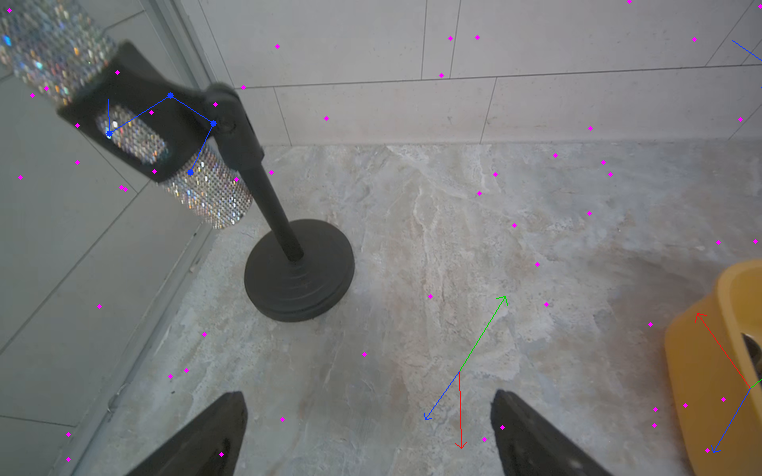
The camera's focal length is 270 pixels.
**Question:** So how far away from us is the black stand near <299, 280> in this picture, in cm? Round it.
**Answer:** about 24 cm

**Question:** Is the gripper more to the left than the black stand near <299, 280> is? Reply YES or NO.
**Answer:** NO

